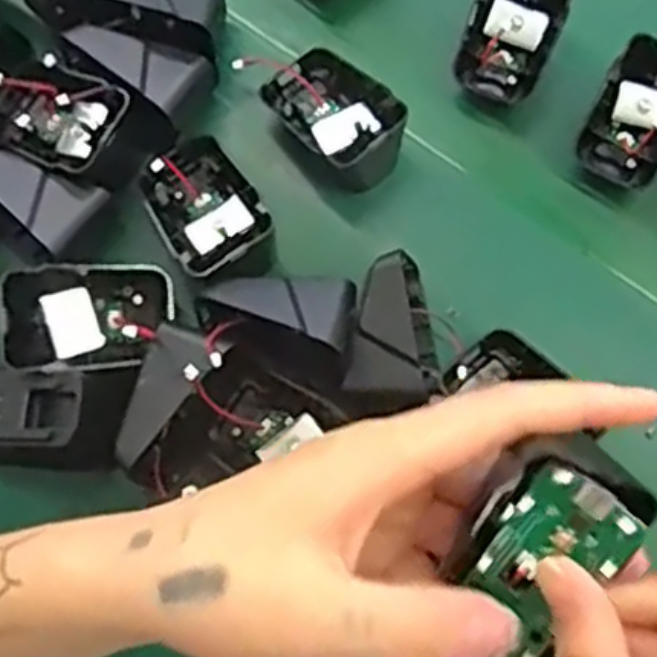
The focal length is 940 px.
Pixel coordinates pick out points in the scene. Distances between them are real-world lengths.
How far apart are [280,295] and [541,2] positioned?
0.641 feet

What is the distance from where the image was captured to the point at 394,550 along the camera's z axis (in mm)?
302

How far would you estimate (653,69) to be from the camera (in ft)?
1.396

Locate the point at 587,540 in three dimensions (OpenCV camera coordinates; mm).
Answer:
(72, 58, 259)

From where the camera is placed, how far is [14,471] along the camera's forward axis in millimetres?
431

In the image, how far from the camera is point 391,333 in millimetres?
399

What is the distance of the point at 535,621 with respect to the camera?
0.268 meters

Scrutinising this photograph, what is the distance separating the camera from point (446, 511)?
0.303 metres

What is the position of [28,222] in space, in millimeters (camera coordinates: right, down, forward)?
(-127, -47, 415)

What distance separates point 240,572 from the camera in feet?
0.850

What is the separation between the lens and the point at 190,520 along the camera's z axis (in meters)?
0.277

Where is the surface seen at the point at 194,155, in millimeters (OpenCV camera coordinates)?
(-62, -83, 447)

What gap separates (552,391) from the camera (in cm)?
26.7
